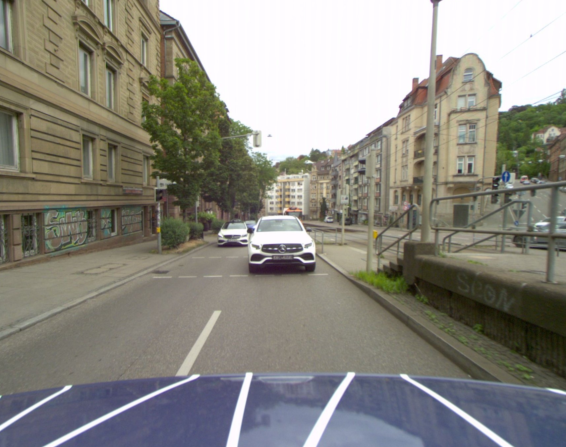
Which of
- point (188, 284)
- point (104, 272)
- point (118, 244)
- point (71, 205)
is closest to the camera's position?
point (188, 284)

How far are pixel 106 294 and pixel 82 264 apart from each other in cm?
418

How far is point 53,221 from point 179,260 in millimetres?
4538

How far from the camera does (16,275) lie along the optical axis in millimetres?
7560

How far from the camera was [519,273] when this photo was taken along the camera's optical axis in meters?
4.43

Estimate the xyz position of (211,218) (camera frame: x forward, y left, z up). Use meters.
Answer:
(33.19, 8.30, 0.56)

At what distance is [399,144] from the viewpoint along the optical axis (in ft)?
162

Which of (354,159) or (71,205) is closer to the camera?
(71,205)

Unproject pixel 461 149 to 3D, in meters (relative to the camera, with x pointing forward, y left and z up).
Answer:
(37.29, -20.15, 8.55)

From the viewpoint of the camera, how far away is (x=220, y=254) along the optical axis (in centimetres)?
1362

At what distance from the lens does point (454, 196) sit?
127ft

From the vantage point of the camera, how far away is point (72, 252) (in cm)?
1037

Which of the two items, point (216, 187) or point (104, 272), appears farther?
point (216, 187)

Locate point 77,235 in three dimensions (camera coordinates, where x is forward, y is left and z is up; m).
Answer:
(10.89, 8.05, -0.46)

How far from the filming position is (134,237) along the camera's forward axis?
50.6 ft

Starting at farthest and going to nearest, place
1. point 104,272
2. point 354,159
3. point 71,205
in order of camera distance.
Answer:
point 354,159 → point 71,205 → point 104,272

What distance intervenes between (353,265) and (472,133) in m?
34.9

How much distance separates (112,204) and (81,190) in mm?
2208

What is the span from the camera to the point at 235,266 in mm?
10425

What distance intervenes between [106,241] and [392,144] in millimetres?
54945

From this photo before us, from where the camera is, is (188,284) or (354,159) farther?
(354,159)

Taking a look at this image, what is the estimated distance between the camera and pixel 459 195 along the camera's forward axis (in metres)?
38.7

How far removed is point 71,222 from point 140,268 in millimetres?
3524
